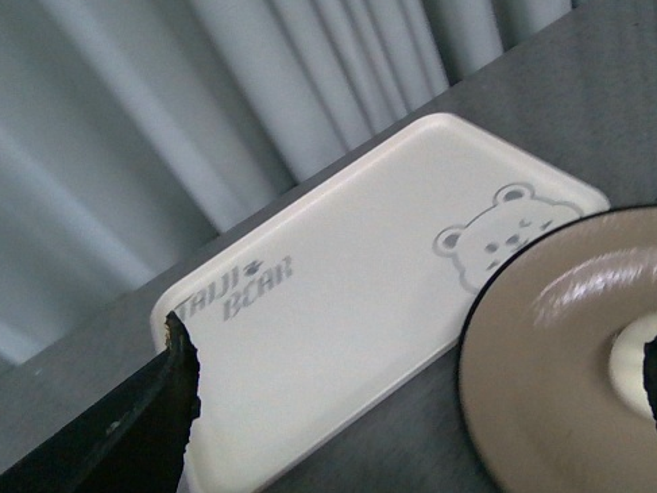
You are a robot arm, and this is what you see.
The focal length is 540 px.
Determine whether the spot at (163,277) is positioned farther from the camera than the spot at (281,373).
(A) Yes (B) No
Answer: (A)
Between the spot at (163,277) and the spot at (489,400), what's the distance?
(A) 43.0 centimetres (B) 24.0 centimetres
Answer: (A)
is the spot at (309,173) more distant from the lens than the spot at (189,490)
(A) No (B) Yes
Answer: (B)
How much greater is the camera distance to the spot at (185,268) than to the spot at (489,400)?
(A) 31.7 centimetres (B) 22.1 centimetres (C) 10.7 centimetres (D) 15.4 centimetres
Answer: (A)
